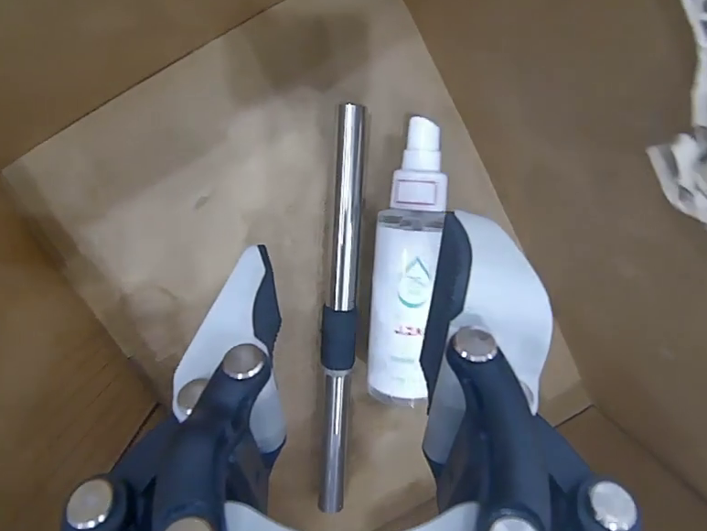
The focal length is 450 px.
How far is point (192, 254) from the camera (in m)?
0.23
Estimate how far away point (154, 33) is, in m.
0.17
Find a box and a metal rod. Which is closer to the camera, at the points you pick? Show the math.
Box: at (577, 65), depth ≈ 12.5 cm
Metal rod: at (347, 186), depth ≈ 21.9 cm
Comparison: 12.5 < 21.9
Answer: box
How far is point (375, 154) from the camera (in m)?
0.23
